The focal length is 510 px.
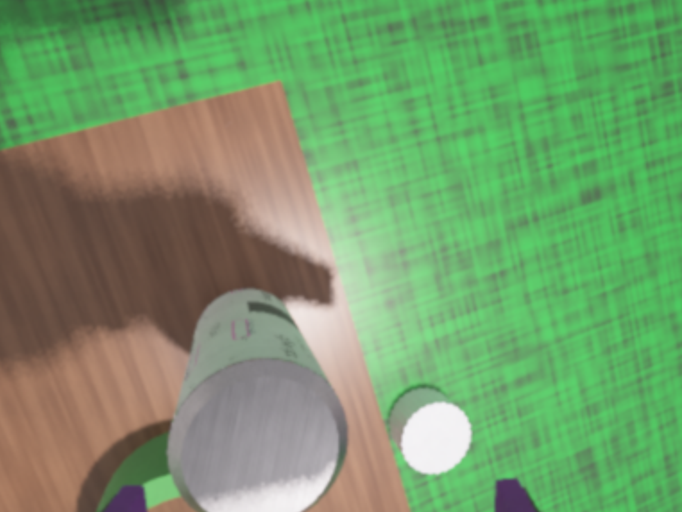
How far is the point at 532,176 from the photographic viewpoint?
305 millimetres

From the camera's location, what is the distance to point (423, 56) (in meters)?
0.283

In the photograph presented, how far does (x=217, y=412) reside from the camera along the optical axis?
0.468 feet

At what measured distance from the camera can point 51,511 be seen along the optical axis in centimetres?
26.4

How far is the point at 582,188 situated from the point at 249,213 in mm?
205

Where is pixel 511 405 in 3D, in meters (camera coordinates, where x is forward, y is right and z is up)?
(0.318, 0.108, -0.095)

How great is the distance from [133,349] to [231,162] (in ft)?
0.362

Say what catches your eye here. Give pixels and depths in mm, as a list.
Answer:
- cap (428, 430): 280 mm
- can (255, 418): 145 mm

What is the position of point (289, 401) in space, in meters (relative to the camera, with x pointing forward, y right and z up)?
(0.147, -0.015, -0.042)

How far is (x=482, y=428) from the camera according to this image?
0.315 m

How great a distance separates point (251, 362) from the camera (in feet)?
0.482

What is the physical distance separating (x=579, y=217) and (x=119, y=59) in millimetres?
275

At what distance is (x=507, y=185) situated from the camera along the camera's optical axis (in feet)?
0.991

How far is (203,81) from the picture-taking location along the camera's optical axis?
26.0cm

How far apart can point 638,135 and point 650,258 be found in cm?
8.1
